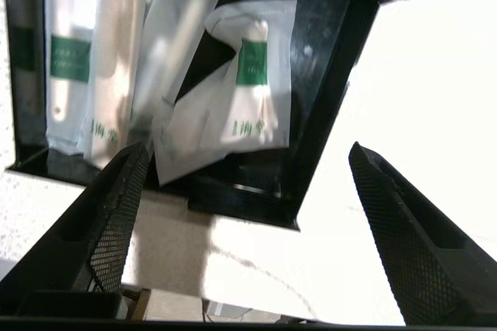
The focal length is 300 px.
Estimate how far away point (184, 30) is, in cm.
18.7
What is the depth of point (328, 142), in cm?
24.1
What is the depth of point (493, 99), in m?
0.227
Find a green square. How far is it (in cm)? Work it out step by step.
Position in the image: (70, 49)
Edges: (67, 78), (73, 39)
Span in the image = √((73 - 67)² + (78 - 39)²) = 39 px
Real span ≈ 2.5 cm
Distance = focal length × real span / span in the image = 300 × 2.5 / 39 = 19.2 cm
